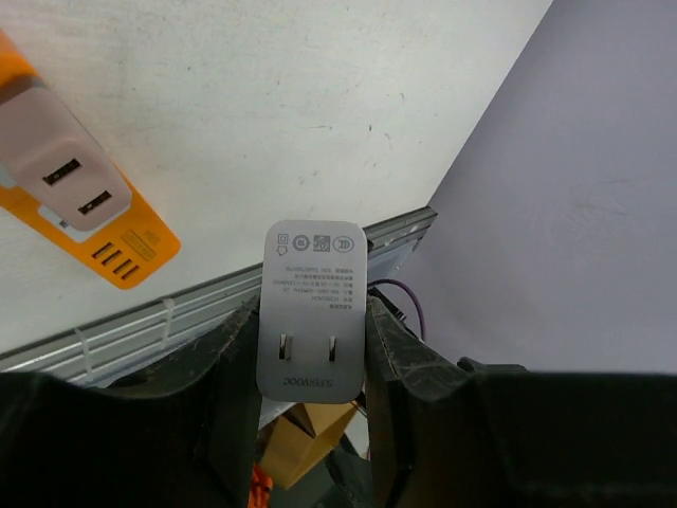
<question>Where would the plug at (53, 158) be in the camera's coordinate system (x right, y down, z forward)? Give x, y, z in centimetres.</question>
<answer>(-9.1, -3.3, 13.5)</answer>
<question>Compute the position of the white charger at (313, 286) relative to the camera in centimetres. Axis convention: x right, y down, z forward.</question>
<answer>(-0.5, 0.9, 12.9)</answer>
